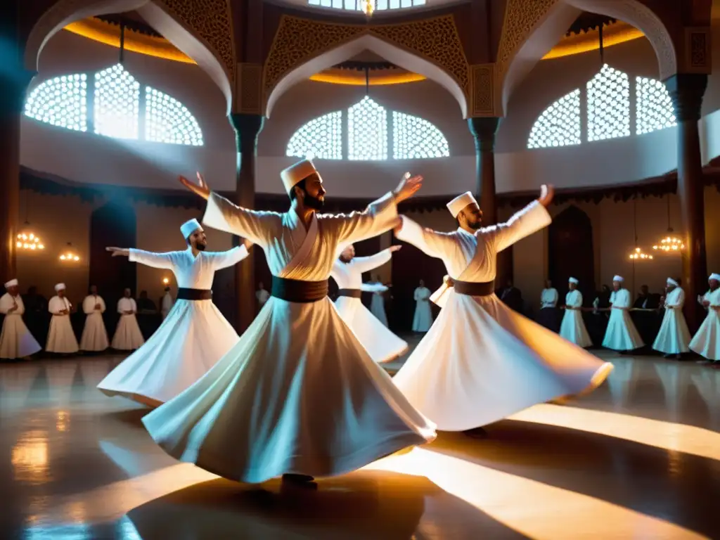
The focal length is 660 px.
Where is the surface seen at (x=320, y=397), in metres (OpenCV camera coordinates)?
(-0.20, 0.64, 3.30)

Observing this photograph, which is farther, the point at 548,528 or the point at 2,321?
the point at 2,321

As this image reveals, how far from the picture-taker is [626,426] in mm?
4969

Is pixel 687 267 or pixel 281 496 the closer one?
pixel 281 496

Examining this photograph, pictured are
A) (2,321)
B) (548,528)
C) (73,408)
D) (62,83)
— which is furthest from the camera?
(62,83)

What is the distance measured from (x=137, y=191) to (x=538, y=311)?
30.8 ft

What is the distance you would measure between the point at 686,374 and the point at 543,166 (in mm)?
7639

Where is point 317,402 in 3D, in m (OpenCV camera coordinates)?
(-0.21, 0.66, 3.28)

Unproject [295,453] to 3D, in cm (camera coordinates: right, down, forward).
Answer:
(-30, 86, 307)

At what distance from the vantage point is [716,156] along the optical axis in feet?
38.2

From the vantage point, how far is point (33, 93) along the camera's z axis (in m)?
13.1

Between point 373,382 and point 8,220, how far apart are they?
7884mm

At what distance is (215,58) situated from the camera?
11477mm

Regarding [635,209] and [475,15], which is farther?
[635,209]

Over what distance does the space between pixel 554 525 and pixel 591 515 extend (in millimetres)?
247

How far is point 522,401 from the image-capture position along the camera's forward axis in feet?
14.2

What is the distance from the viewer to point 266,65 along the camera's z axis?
38.8 ft

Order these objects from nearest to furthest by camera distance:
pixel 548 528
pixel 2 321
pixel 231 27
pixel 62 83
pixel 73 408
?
pixel 548 528, pixel 73 408, pixel 2 321, pixel 231 27, pixel 62 83

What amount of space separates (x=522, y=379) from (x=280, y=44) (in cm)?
935

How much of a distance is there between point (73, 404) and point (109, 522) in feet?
11.5

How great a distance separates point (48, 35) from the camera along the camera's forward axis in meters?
10.0

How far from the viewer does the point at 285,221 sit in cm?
369

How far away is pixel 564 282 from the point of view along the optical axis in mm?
15430
